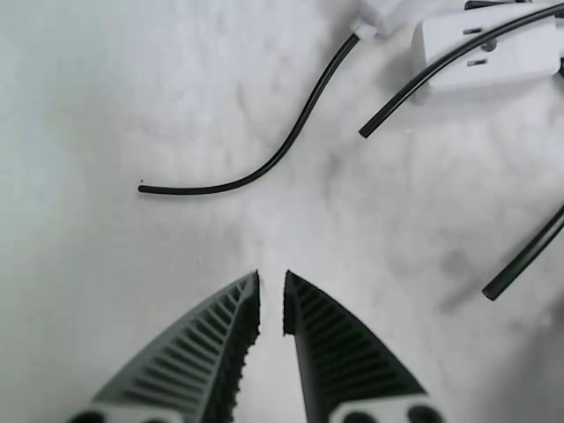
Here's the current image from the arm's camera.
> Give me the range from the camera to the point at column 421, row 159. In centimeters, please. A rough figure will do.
15
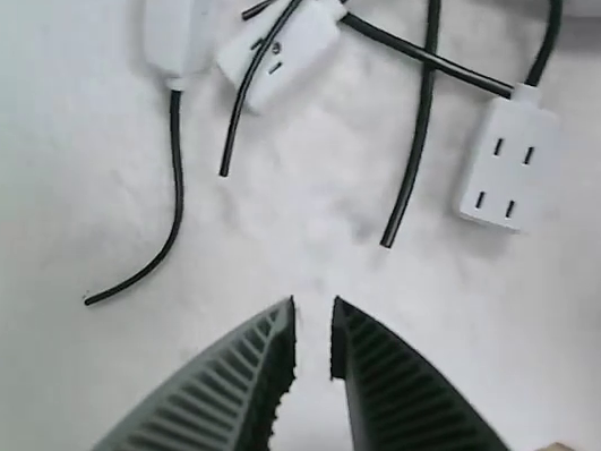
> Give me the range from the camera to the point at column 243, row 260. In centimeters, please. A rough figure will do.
23
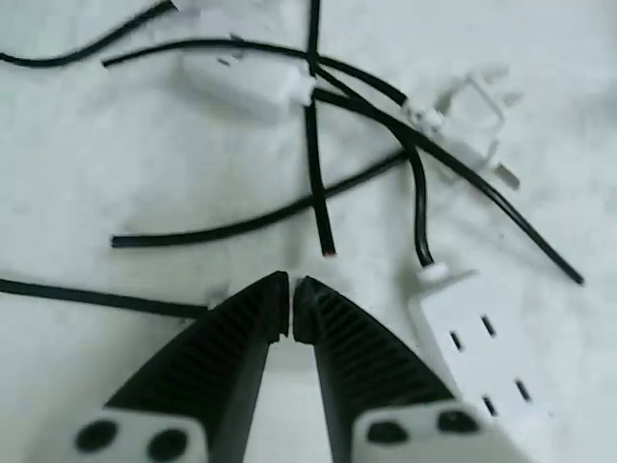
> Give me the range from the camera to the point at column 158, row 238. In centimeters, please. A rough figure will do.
19
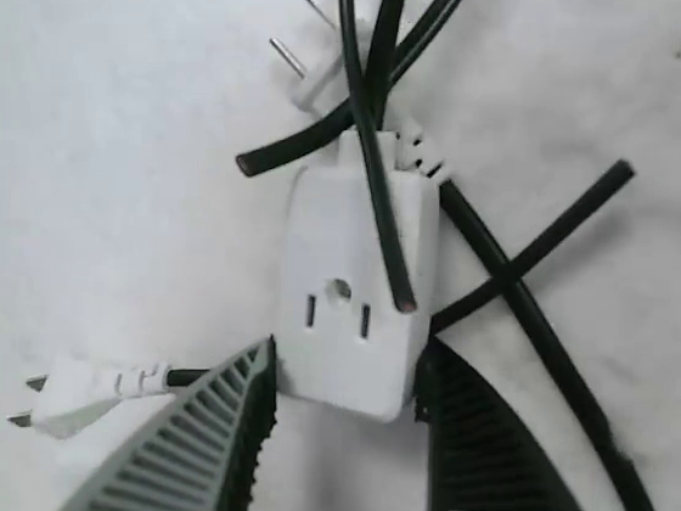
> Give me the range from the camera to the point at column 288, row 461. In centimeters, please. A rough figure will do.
13
